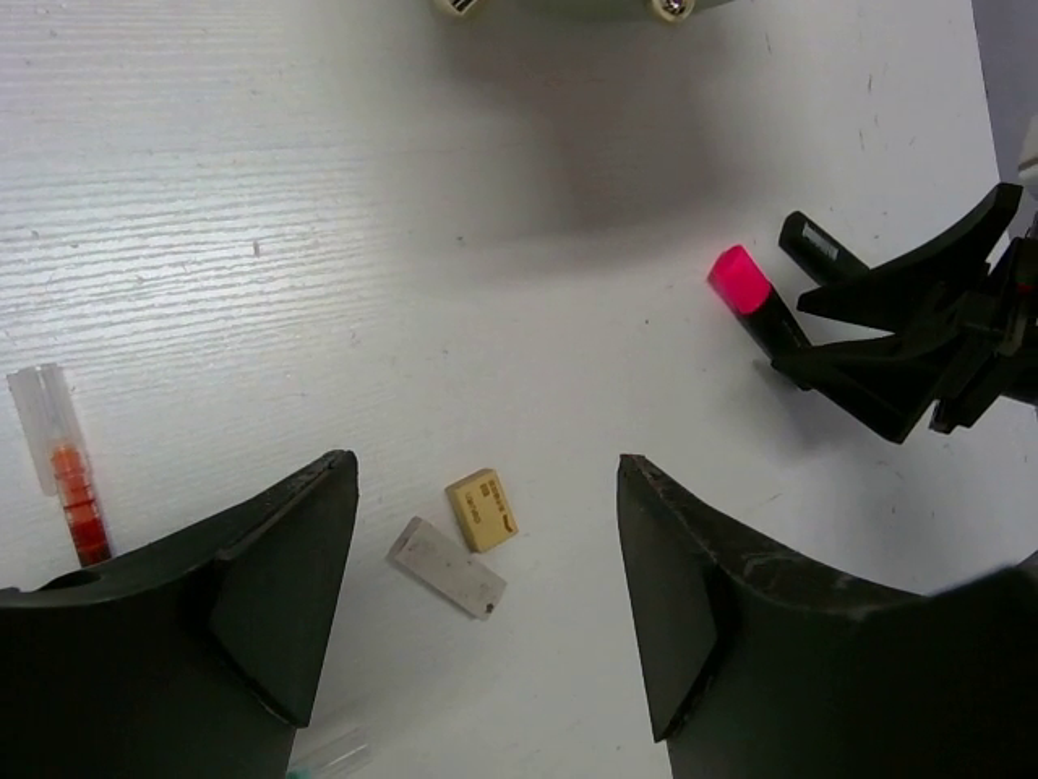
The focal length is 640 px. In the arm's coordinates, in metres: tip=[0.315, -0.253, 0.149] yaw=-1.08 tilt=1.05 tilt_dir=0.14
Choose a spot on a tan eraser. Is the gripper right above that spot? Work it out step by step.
Tan eraser: at (482, 508)
Spot straight below the gripper: (332, 455)
Offset right in the picture ≈ 0.064 m
Offset up in the picture ≈ -0.024 m
Picture right, in the arm's axes = (cos(yaw), sin(yaw)) = (cos(-1.08), sin(-1.08)) = (0.471, -0.882)
Picture up, in the arm's axes = (-sin(yaw), cos(yaw)) = (0.882, 0.471)
Move = offset right · picture right + offset up · picture up = 0.064 · (0.471, -0.882) + (-0.024) · (0.882, 0.471) = (0.009, -0.068) m
Goal = tip + move = (0.315, -0.253) + (0.009, -0.068) = (0.324, -0.321) m
Distance to move = √(0.009² + (-0.068)²) = 0.069 m
Lined up (within 0.02 m)? 0.069 ≥ 0.02, so no
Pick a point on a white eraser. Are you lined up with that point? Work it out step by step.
White eraser: at (446, 567)
Spot straight below the gripper: (332, 455)
Offset right in the picture ≈ 0.047 m
Offset up in the picture ≈ -0.049 m
Picture right, in the arm's axes = (cos(yaw), sin(yaw)) = (cos(-1.08), sin(-1.08)) = (0.471, -0.882)
Picture up, in the arm's axes = (-sin(yaw), cos(yaw)) = (0.882, 0.471)
Move = offset right · picture right + offset up · picture up = 0.047 · (0.471, -0.882) + (-0.049) · (0.882, 0.471) = (-0.021, -0.065) m
Goal = tip + move = (0.315, -0.253) + (-0.021, -0.065) = (0.294, -0.318) m
Distance to move = √((-0.021)² + (-0.065)²) = 0.068 m
Lined up (within 0.02 m)? 0.068 ≥ 0.02, so no
